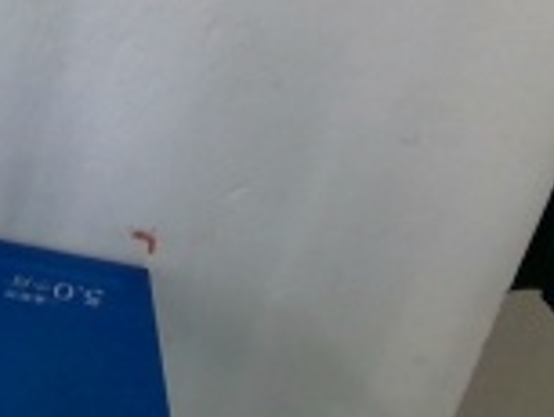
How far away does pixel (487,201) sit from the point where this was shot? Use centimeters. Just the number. 31.8
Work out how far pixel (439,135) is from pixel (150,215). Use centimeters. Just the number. 10.9
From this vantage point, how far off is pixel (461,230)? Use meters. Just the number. 0.320
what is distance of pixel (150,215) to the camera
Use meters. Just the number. 0.288
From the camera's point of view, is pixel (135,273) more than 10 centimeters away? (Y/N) Y
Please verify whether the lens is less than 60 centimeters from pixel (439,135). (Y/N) Y
